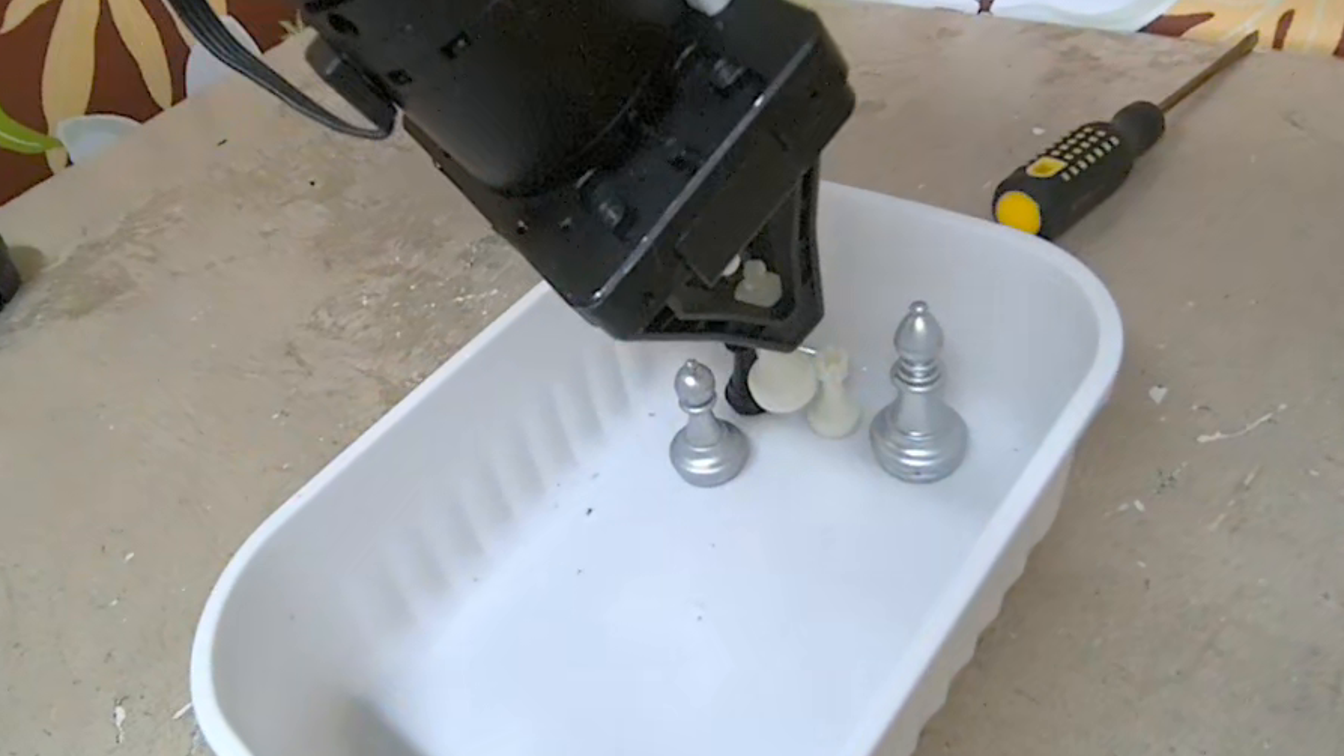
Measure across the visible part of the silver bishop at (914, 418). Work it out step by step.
Real size: about 4.6 cm
Edge pixels: (894, 338), (930, 482)
Size in the image = sqrt((930 - 894)^2 + (482 - 338)^2) = 148 px
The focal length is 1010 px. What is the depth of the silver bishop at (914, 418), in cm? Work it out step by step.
Depth = focal length * real size / size in the image = 1010 * 4.6 / 148 = 31.4 cm
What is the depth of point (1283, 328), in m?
0.340
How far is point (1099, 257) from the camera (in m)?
0.384
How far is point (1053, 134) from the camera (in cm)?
45.0
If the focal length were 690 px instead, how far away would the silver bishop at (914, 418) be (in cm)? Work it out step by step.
Depth = focal length * real size / size in the image = 690 * 4.6 / 148 = 21.4 cm
